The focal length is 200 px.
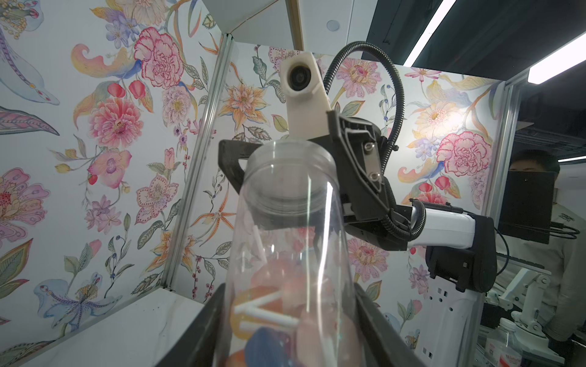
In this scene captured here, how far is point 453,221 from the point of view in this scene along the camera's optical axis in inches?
13.21

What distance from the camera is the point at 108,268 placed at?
565 millimetres

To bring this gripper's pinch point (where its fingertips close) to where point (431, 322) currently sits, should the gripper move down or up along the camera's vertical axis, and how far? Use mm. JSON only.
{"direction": "down", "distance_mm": 201}

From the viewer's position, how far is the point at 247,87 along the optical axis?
33.22 inches

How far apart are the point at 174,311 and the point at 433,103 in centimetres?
107.3

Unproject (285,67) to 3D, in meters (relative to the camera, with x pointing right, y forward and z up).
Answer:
(-0.004, 0.183, 0.093)

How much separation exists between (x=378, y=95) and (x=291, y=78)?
2.259 ft

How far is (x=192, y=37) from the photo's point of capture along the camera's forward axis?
2.286ft

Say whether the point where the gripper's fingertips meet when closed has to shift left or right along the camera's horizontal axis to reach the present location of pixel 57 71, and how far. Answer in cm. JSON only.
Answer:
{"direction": "left", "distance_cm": 44.0}

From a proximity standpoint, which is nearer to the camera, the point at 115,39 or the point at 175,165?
the point at 115,39

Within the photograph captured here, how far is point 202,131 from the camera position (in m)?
0.830

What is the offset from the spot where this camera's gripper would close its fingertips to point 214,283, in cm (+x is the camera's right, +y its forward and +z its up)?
(-29.0, 68.6, -32.1)

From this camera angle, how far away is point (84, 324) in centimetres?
52.6

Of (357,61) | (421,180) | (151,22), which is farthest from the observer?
(357,61)

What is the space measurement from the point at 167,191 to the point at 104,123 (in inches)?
11.48

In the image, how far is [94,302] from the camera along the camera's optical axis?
21.47 inches

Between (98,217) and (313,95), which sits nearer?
(313,95)

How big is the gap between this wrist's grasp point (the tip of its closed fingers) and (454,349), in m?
0.452

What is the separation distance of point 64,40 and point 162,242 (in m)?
0.589

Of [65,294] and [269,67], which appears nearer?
[65,294]

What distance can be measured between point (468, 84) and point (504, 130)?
18.3 cm

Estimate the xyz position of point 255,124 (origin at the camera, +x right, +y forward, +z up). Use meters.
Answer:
(-0.139, 0.824, 0.204)

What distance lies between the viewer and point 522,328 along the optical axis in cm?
64.4

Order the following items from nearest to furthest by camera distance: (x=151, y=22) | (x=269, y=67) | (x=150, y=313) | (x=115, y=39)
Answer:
(x=115, y=39) → (x=151, y=22) → (x=150, y=313) → (x=269, y=67)

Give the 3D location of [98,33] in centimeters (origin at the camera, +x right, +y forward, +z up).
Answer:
(-41.1, 43.8, 29.0)

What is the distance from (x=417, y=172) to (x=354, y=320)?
0.758m

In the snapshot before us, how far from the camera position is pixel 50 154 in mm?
400
